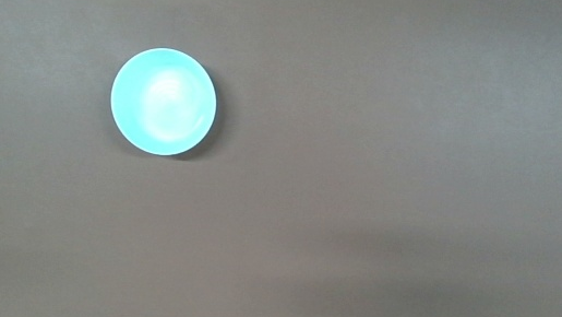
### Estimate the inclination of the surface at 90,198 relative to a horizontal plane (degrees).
about 0°

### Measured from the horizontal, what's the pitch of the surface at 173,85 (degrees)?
about 3°

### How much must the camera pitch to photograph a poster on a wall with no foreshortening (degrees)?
about 84°

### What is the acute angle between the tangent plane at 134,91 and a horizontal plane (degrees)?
about 34°

